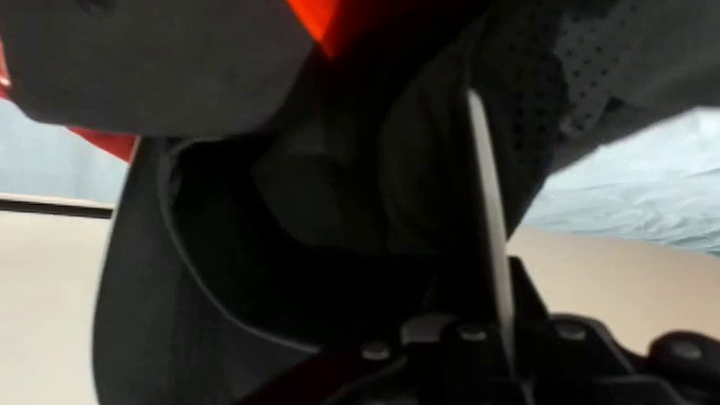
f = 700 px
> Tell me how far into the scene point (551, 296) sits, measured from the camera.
166cm
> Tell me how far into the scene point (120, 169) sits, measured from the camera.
81cm
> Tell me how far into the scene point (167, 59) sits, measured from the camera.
18cm
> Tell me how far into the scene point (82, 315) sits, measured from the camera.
149cm
